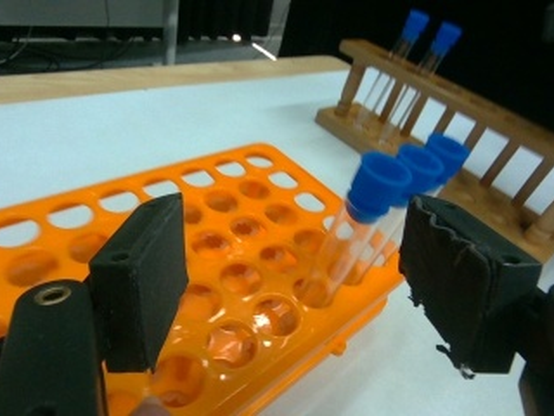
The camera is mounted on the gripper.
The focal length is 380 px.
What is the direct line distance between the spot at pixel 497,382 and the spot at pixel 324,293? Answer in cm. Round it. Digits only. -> 13
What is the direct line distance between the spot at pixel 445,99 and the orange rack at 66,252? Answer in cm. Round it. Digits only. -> 29
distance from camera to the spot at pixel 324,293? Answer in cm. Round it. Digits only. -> 15
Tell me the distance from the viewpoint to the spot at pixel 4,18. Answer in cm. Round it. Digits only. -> 131
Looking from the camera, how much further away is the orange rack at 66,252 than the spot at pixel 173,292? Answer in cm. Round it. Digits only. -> 6
